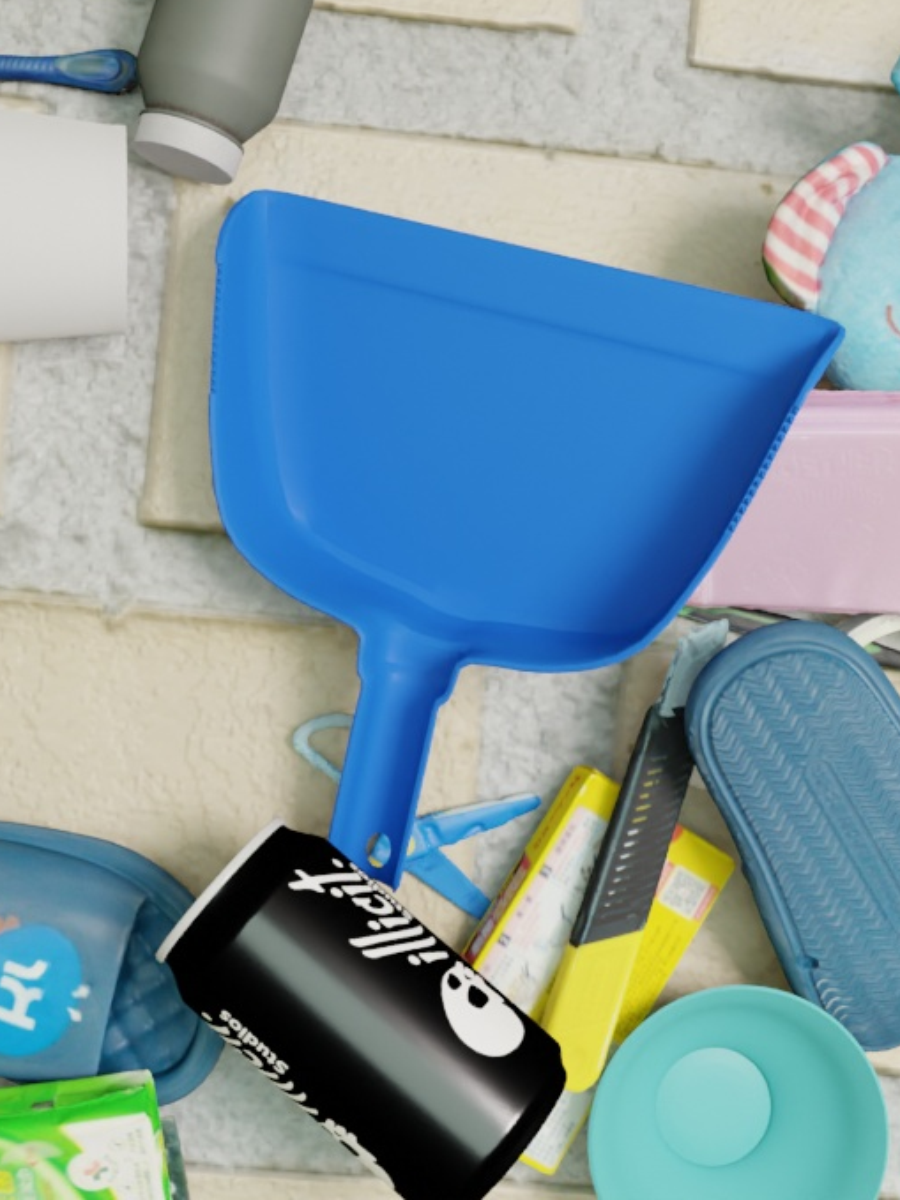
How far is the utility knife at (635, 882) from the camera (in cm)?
64.8
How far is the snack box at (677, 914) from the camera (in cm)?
66.9
